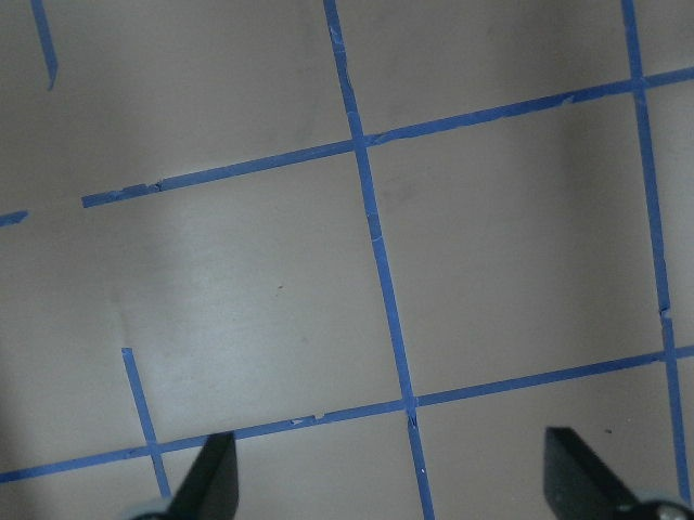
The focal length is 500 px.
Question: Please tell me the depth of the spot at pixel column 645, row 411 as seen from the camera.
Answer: Maybe 46.0 cm.

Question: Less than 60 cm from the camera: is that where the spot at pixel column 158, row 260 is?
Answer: Yes

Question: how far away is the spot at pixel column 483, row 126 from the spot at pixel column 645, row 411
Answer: Roughly 30.2 cm.

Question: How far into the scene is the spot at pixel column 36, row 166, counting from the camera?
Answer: Looks like 44.0 cm.

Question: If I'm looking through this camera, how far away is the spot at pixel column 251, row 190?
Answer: Approximately 43.9 cm.

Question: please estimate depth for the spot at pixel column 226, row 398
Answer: 46.8 cm.

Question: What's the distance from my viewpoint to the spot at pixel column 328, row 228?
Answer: The camera is 44.3 cm from the spot at pixel column 328, row 228.

